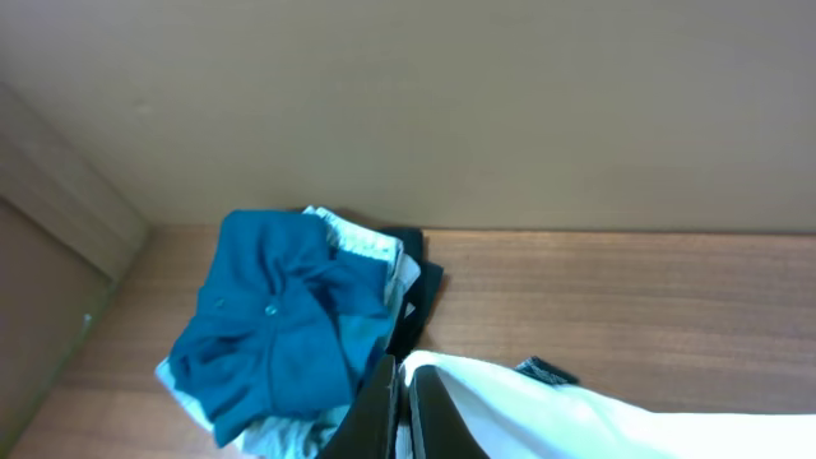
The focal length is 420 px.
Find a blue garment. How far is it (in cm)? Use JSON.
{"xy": [270, 352], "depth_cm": 41.3}
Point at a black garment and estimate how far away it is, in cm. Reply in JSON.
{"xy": [421, 295], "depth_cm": 52.8}
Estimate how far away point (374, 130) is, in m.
0.475
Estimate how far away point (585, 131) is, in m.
0.432
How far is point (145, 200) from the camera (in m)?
0.671
